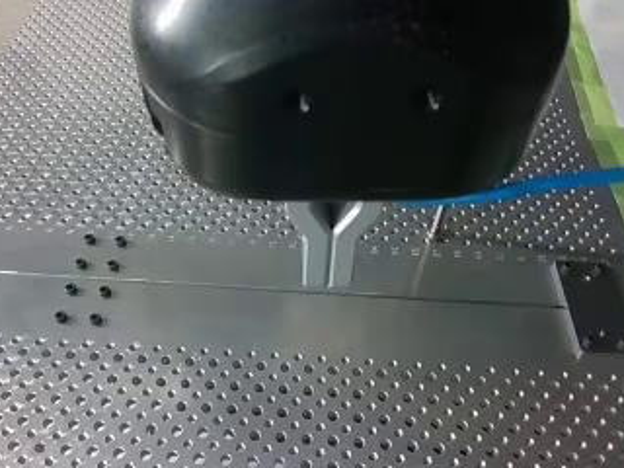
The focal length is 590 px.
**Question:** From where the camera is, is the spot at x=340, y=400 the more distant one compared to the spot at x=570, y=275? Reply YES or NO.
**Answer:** NO

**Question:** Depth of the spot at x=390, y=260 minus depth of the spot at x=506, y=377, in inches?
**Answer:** 3.0 in

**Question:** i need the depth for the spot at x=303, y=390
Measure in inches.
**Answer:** 18.8 in

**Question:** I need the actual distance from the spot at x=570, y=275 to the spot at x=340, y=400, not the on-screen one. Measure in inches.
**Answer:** 10.0 in

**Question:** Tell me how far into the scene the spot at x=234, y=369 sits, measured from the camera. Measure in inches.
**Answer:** 19.1 in

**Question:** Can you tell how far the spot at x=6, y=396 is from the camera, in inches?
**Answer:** 18.1 in

